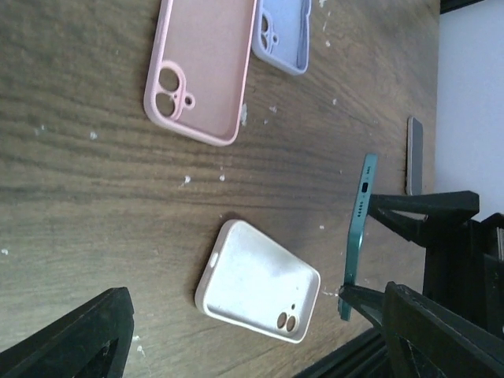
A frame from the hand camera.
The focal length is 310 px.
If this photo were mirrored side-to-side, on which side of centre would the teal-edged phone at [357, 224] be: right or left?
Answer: Left.
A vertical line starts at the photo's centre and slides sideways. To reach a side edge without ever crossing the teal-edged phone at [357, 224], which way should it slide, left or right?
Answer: Left.
